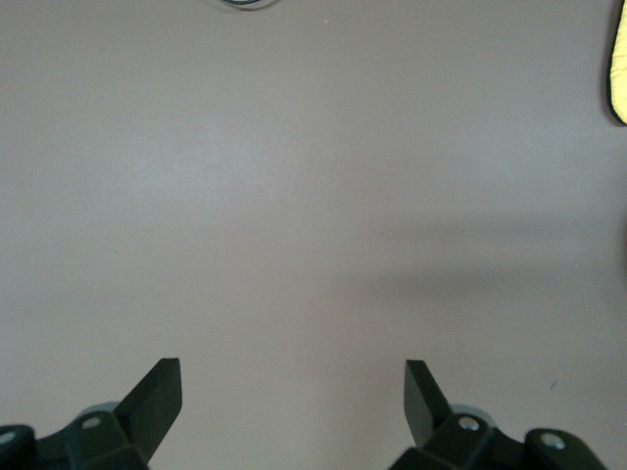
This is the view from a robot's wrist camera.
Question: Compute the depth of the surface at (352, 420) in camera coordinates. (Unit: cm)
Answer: It's roughly 63.8cm from the lens.

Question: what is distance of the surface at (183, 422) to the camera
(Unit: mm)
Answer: Roughly 647mm from the viewpoint.

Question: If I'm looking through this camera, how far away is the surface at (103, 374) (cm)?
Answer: Maybe 64.0cm.

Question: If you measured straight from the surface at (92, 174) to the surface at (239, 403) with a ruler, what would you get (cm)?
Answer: I get 44.5cm.

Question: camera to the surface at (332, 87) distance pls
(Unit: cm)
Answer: Estimated at 57.5cm.

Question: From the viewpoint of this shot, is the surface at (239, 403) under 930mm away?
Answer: Yes

